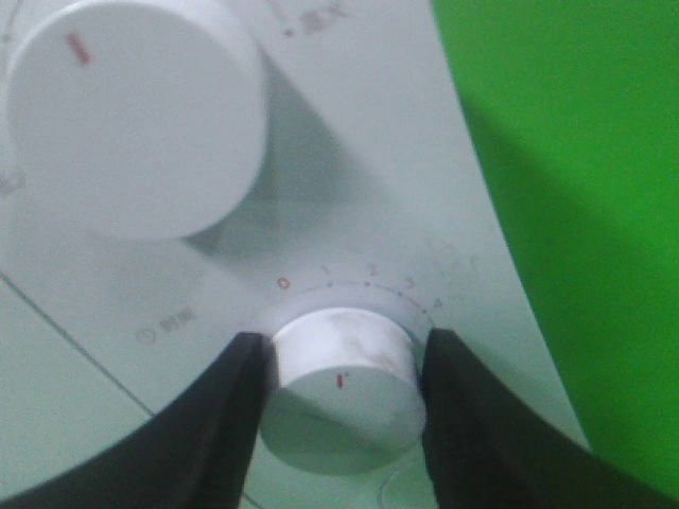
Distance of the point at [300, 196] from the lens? 10.7 cm.
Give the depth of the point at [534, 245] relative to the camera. 29.0 cm.
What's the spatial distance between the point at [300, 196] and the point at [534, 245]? 21.6 cm.
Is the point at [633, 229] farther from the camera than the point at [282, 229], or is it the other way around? The point at [633, 229].
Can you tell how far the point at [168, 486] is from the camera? 6.3 cm.
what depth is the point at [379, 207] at 10.8 cm.
